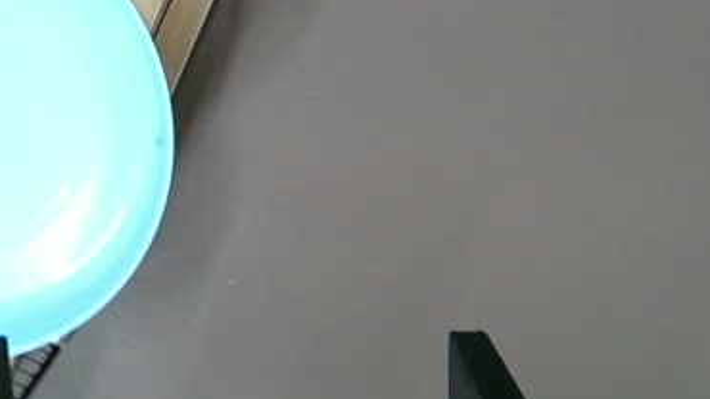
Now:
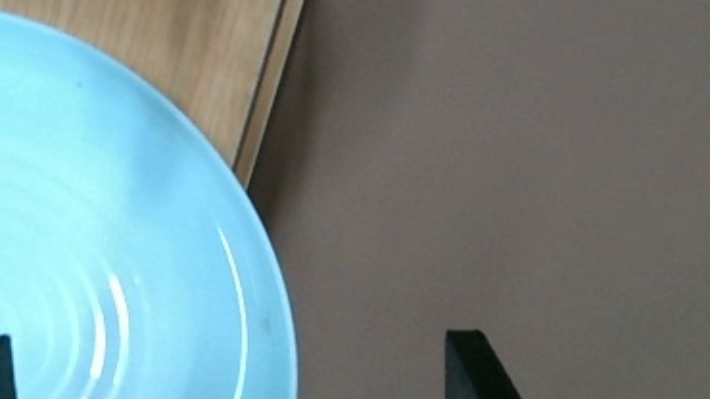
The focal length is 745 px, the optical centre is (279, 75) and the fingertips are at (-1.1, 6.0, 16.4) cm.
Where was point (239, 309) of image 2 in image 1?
[142, 128]
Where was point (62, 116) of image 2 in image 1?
out of view
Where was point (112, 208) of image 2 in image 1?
[66, 50]
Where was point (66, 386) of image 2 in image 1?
[21, 171]
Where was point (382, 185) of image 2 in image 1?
[283, 100]
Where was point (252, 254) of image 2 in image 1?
[154, 94]
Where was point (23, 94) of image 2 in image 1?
out of view
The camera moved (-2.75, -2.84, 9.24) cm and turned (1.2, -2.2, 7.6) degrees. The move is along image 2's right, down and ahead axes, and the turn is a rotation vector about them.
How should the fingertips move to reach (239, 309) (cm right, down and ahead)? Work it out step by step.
Same point in image 1: (142, 128)
Lens distortion: small
With the camera's turn undone = (142, 128) rotated by (-1.2, 2.2, -7.6) degrees = (180, 159)
Shift in y = 159 - 309 = -150 px
Pixels from centre = 159 - 75 = 84 px
Depth = (focal length * move down - pixels from centre * move ahead) / shift = (745 * (-2.84) - 84 * 9.24) / (-150) = (-2115.8 - 776.16) / (-150) = -2891.96 / (-150) = 19.3 cm
Right of the camera = (x - centre x) * depth / focal length = (239 - 279) * 19.3 / 745 = -1.0 cm
Down from the camera = (y - centre y) * depth / focal length = (309 - 75) * 19.3 / 745 = 6.1 cm
From the fingertips = (right, down, depth) - fingertips = (-1.0, 6.1, 19.3) - (-1.1, 6.0, 16.4) = (0.1, 0.1, 2.9) cm
Between the fingers? no
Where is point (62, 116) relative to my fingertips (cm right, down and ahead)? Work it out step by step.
Same point in image 1: out of view, so can't triangulate
Depth by eye ~ 19.0 cm
Right of the camera = (x - centre x) * depth / focal length = (62 - 279) * 19.0 / 745 = -5.5 cm
Down from the camera = (y - centre y) * depth / focal length = (116 - 75) * 19.0 / 745 = 1.0 cm
From the fingertips = (right, down, depth) - fingertips = (-5.5, 1.0, 19.0) - (-1.1, 6.0, 16.4) = (-4.4, -5.0, 2.6) cm
Between the fingers? no
